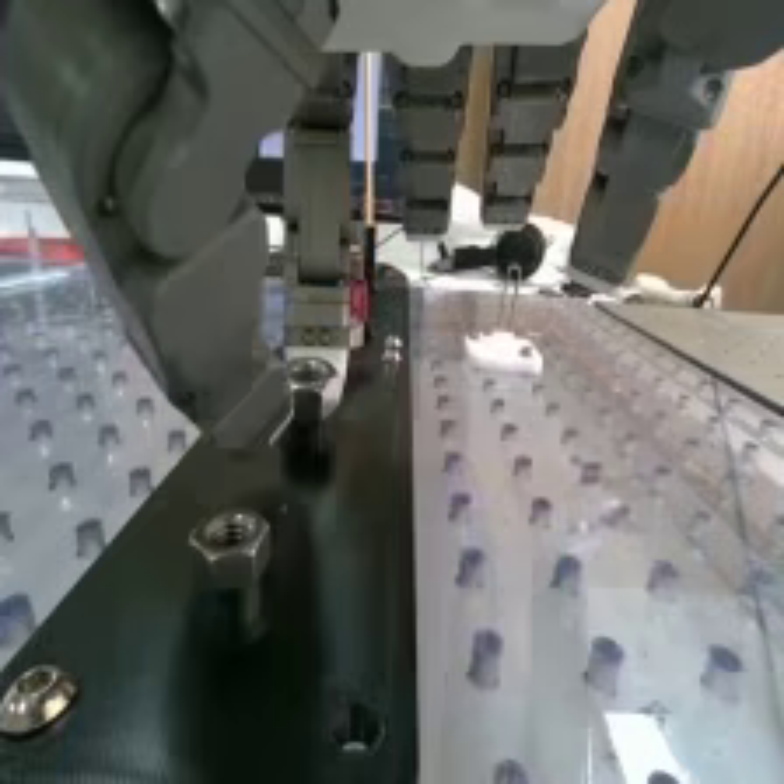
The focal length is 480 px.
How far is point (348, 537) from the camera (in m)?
0.112
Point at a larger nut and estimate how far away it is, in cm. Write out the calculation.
Location: (236, 544)
Edge pixels: (194, 549), (271, 549)
Apparent size = 271 − 194 = 77 px
Actual size ≈ 1.3 cm
Depth = focal length × actual size / apparent size = 480 × 1.3 / 77 = 8.1 cm
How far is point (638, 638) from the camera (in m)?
0.100
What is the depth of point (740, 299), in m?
2.650
